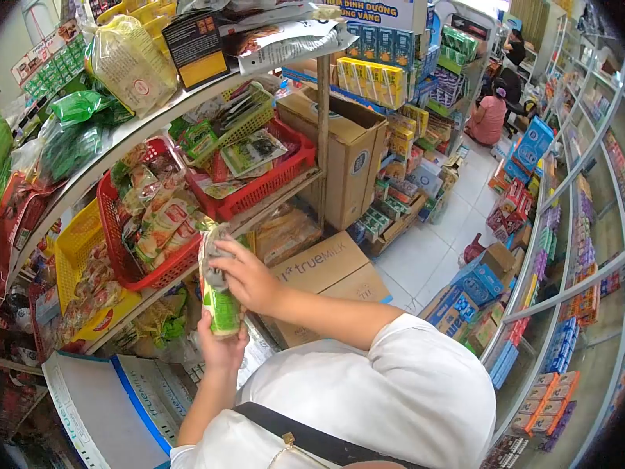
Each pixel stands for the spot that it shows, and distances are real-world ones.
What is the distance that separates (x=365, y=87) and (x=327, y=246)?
0.567 meters

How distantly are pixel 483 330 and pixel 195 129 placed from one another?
1485 millimetres

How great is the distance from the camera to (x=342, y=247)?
89.5cm

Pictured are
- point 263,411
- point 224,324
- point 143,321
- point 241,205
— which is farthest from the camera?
point 143,321

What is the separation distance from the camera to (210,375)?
1.015 feet

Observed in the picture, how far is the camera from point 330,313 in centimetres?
36.7

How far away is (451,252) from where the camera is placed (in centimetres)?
160.5

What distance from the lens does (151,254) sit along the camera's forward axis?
1.413 feet

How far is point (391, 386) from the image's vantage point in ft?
0.625

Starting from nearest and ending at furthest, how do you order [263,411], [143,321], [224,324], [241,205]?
1. [263,411]
2. [224,324]
3. [241,205]
4. [143,321]

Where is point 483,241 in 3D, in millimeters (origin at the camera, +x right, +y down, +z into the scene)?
(1460, 76, 1661)

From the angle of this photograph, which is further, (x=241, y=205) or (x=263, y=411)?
(x=241, y=205)

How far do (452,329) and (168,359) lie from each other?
1497 millimetres

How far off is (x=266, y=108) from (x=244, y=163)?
7.52 inches

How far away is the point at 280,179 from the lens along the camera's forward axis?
620 mm

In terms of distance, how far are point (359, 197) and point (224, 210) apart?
0.489 meters

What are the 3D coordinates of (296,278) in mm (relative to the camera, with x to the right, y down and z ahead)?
(-54, 153, 829)

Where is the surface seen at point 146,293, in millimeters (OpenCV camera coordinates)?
(-426, 160, 501)

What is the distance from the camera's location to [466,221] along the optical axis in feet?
5.635

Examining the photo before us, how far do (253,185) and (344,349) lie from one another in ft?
1.390

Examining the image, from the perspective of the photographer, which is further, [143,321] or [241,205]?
[143,321]

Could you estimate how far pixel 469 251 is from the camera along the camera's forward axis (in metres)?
1.578
